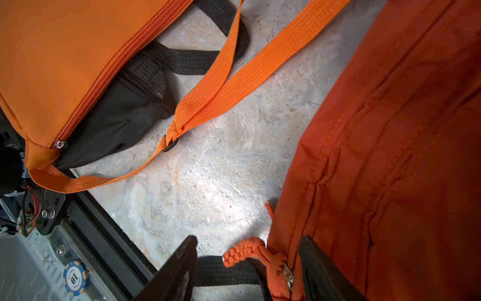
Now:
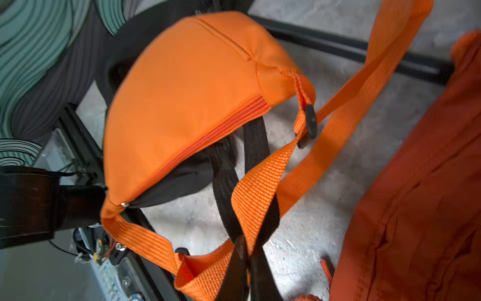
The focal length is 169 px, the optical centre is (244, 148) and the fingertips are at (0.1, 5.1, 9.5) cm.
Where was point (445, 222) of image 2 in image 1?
[387, 147]
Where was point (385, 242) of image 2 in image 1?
[326, 174]
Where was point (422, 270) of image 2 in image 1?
[359, 200]
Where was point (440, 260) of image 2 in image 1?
[377, 189]
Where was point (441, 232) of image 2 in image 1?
[381, 158]
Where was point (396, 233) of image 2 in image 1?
[337, 164]
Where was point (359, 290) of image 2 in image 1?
[296, 223]
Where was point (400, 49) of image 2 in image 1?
out of view
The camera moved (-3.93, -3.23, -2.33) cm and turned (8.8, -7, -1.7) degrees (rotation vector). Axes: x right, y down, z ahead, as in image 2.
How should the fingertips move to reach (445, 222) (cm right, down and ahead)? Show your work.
Match in image 1: (387, 147)
Lens distortion: small, but non-square pixels can throw off triangulation
Depth ≈ 13.1 cm
Right of the camera ≈ 15.6 cm
Down from the camera ≈ 5.4 cm
Offset = (right, down, depth) − fingertips = (15.6, 5.4, 13.1) − (0.1, 5.1, 9.5) = (15.5, 0.3, 3.6) cm
Would the fingertips close on that exact spot? no
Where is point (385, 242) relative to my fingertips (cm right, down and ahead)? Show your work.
Match in image 1: (326, 174)
Lens distortion: small, but non-square pixels can throw off triangulation
Depth ≈ 14.3 cm
Right of the camera ≈ 11.9 cm
Down from the camera ≈ 7.4 cm
Offset = (right, down, depth) − fingertips = (11.9, 7.4, 14.3) − (0.1, 5.1, 9.5) = (11.8, 2.3, 4.8) cm
Would the fingertips close on that exact spot? no
